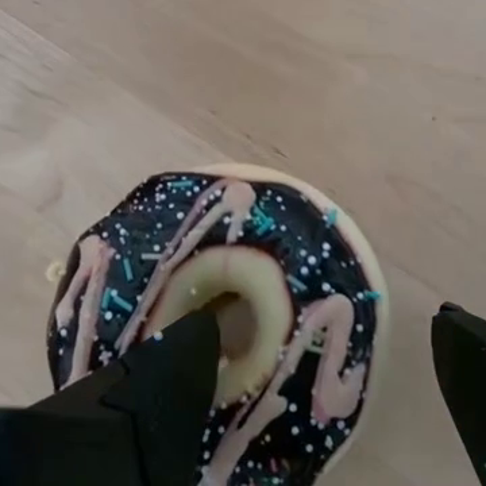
Query: To aim at the chocolate-iced donut @ <224, 234>, must I shift up or down in what my camera sees?
Result: I'd say up.
Query: What side-to-side motion aligns the claw with the chocolate-iced donut @ <224, 234>? Measure in millimeters.
Result: 24 millimetres to the left or so.
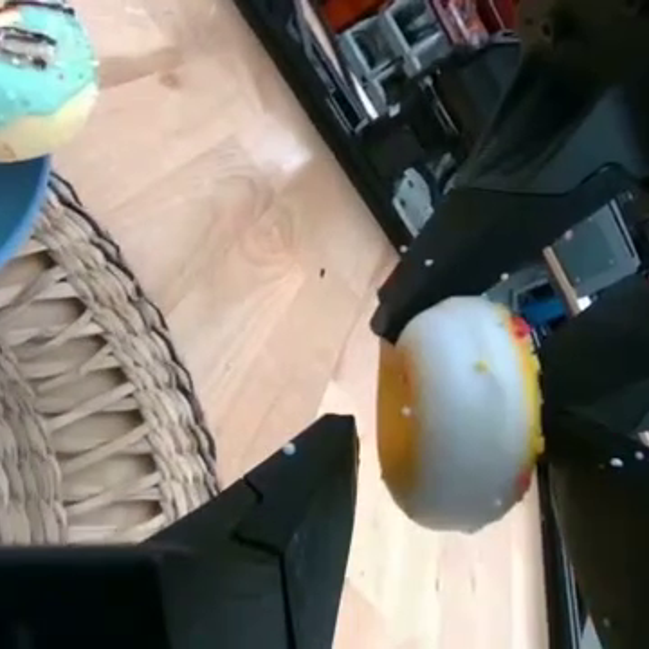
Query: To aim at the donut @ <458, 393>, must I shift up or down in what my camera sees?
Result: I'd say up.
